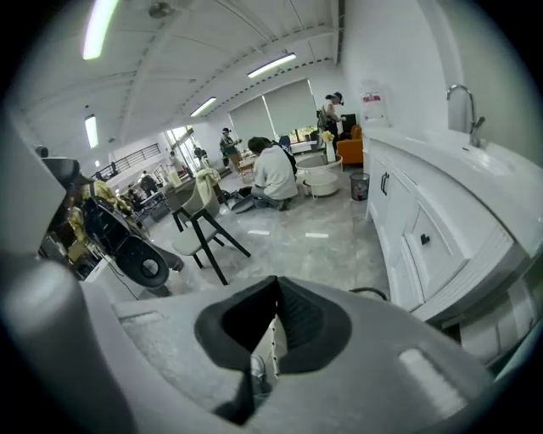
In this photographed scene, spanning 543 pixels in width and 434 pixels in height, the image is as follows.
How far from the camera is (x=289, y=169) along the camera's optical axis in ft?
4.508

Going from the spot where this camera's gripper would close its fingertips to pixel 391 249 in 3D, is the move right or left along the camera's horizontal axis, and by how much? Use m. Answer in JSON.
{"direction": "right", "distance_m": 0.621}

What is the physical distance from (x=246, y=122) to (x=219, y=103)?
1.325 metres

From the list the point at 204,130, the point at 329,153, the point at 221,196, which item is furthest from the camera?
the point at 204,130

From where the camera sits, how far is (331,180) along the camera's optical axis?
1575 millimetres

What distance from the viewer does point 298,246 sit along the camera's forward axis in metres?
1.132

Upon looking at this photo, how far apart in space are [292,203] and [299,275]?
3.566ft

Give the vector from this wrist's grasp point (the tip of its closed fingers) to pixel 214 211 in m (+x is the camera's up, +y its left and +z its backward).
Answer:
(0.061, 0.420, -0.762)

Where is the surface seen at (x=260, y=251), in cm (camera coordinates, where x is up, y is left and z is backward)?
(-37.9, 13.6, -121.6)

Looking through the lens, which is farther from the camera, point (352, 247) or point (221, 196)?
point (221, 196)

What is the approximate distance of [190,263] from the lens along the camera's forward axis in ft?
4.391

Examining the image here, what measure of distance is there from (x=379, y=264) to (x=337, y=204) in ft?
2.843

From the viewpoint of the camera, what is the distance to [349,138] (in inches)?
104.04

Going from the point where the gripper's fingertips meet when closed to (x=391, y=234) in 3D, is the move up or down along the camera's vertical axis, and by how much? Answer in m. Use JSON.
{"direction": "down", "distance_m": 0.062}

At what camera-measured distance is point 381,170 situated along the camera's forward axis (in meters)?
0.630

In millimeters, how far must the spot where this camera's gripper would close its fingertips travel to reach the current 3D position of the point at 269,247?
1161

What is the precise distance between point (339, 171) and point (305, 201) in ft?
3.807

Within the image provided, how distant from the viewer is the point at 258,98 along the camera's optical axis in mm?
3784

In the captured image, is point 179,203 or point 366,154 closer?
point 366,154

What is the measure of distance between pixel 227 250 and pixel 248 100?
17.170 ft

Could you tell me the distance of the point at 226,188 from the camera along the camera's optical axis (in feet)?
11.664

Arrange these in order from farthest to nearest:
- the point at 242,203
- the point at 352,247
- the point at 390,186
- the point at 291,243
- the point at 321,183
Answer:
the point at 242,203 → the point at 321,183 → the point at 291,243 → the point at 352,247 → the point at 390,186

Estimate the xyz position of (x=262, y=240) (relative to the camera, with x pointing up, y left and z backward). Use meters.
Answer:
(-0.296, 0.122, -1.343)

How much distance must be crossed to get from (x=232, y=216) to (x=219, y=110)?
5105 millimetres

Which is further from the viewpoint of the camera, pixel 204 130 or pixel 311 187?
pixel 204 130

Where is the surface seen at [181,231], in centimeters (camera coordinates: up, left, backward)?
(-18.7, 90.2, -108.2)

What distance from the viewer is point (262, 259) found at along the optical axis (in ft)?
3.684
